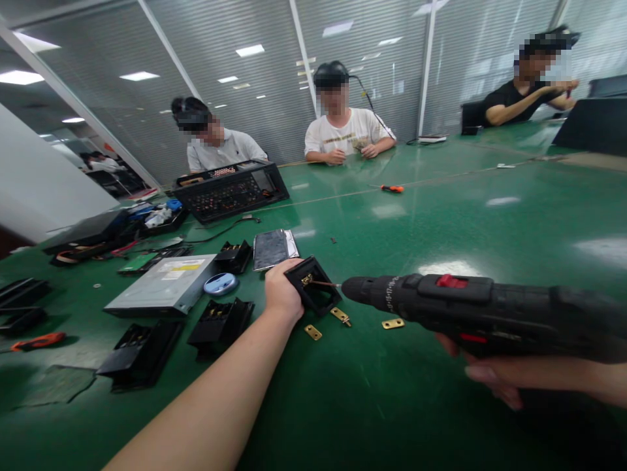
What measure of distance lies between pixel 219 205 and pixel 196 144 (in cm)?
98.4

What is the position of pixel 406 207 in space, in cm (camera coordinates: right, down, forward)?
(137.0, -54.1, 300.1)

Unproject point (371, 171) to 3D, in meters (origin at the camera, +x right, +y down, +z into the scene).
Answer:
(0.438, -0.633, 1.548)

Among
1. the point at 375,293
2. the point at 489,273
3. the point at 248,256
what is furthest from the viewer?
the point at 248,256

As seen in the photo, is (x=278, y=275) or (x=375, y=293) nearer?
(x=375, y=293)

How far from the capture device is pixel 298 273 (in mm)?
293

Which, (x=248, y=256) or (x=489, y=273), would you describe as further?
(x=248, y=256)

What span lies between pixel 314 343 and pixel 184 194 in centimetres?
69.2

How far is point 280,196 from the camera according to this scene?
2.705 feet

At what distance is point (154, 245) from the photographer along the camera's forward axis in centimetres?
68.5

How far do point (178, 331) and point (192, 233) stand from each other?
1.635ft

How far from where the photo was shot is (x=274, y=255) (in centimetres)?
44.3

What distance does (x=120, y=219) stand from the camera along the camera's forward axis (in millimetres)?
905

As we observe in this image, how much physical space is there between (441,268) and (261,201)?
2.221 feet

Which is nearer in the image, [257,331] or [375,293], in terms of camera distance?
[375,293]

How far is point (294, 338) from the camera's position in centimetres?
28.2

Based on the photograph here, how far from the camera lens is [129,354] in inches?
10.63

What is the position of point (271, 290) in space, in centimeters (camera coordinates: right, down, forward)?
(-5.6, 9.9, 27.2)

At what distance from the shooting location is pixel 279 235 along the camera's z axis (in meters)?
0.52

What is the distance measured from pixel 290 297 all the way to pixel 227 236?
1.503ft

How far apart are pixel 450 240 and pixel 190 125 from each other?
59.58 inches

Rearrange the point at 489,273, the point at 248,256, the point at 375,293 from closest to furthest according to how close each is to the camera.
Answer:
1. the point at 375,293
2. the point at 489,273
3. the point at 248,256

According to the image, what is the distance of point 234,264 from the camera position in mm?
452
